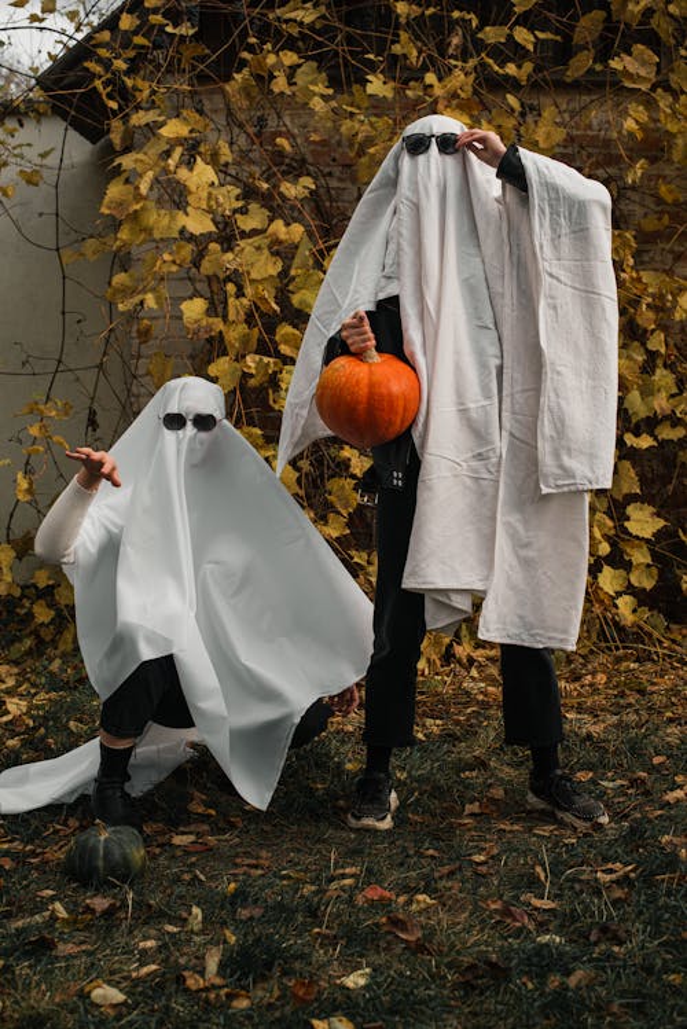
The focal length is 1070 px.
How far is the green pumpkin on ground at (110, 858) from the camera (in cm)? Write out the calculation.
Edge pixels: (66, 854), (146, 854)
Actual span ≈ 19.6 cm
Span in the image = 146 − 66 = 80 px
Depth = focal length × actual span ÷ span in the image = 1070 × 19.6 ÷ 80 = 262.1 cm
